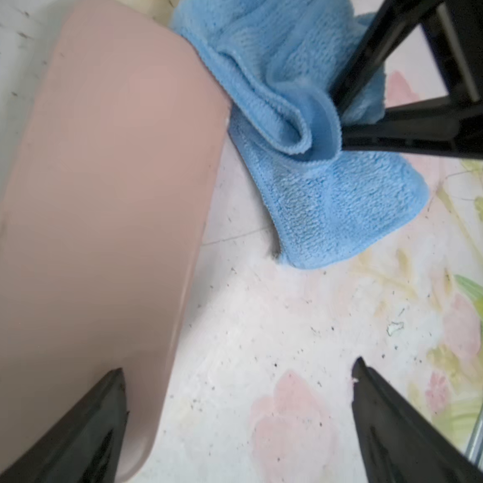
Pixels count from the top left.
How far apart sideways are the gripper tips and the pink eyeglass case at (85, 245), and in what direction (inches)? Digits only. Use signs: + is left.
2.1
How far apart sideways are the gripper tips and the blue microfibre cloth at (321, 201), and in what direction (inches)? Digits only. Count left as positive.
-1.7
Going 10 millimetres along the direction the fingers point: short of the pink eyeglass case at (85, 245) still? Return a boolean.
True
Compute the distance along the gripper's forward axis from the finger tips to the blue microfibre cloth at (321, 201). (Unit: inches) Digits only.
2.9
